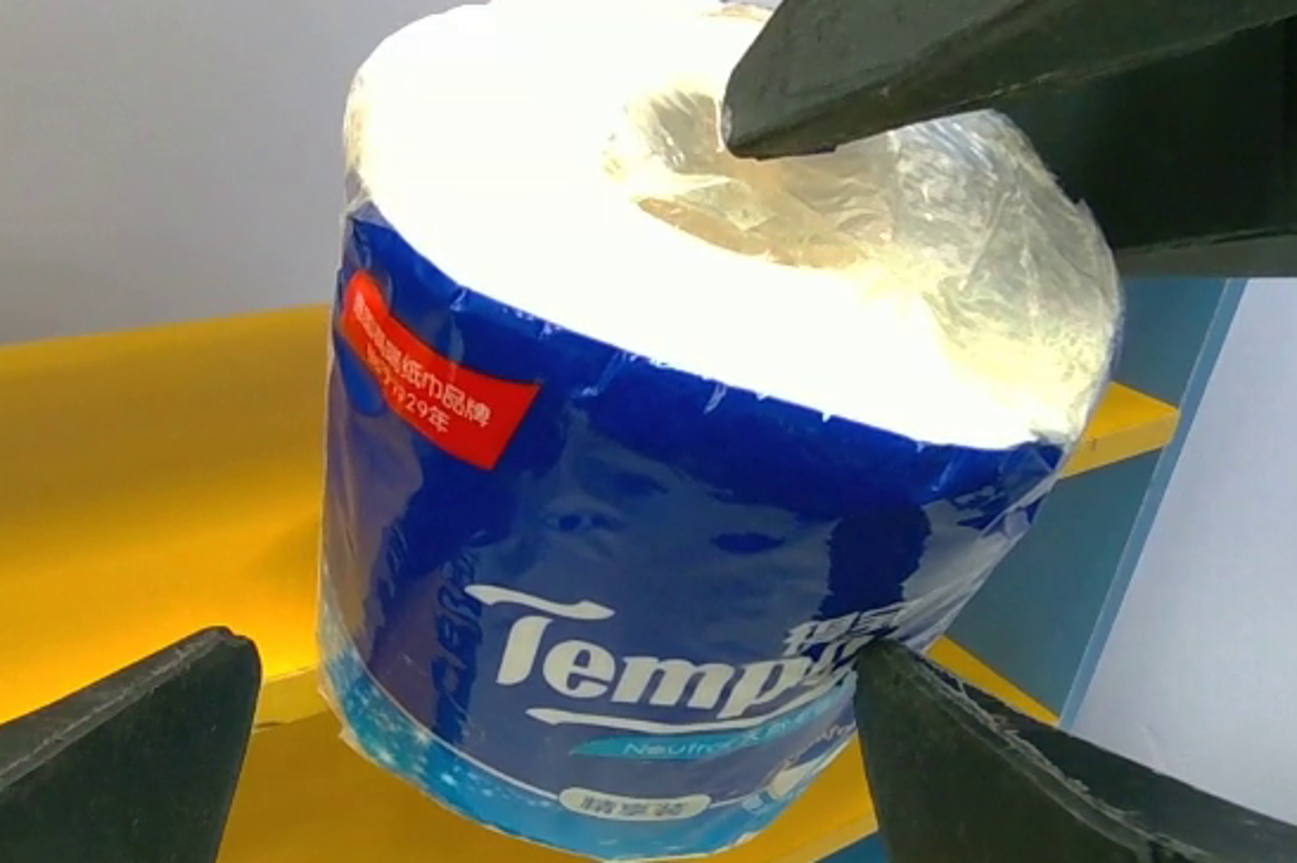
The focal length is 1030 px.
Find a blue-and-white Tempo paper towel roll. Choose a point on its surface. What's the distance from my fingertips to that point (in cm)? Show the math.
Where the fingertips would meet: pixel (549, 656), depth ≈ 14.9 cm
Blue-and-white Tempo paper towel roll: pixel (653, 503), depth ≈ 10.6 cm
Ahead = object depth - fingertip depth = 10.6 - 14.9 = -4.3 cm
Right of the fingertips ≈ 1.2 cm
Down from the fingertips ≈ -2.1 cm
Straight-line distance = sqrt(ahead^2 + right^2 + down^2) = sqrt((-4.3)^2 + 1.2^2 + (-2.1)^2) = 4.9 cm
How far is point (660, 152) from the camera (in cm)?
11.9
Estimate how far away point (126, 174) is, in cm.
42.9
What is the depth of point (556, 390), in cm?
10.1
